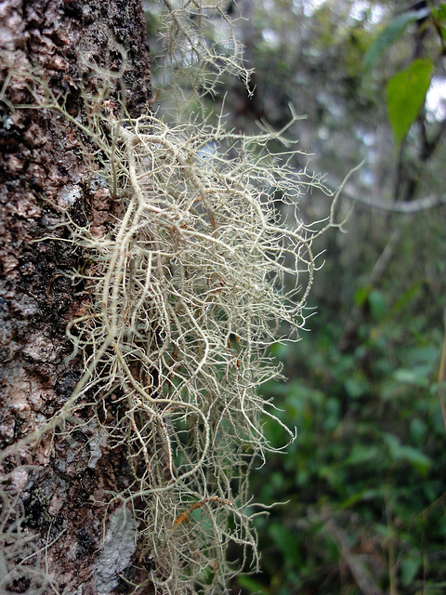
Query: Tell me the actual length of the green leaf at column 407, row 97. Give it in inches.
Result: 3.0 inches
Query: open gripper how much for the green leaf at column 407, row 97 (inches)?
Result: 1.3 inches
Query: I'd like the distance from the camera to the green leaf at column 407, row 97. Give it in inches.
Result: 18.0 inches
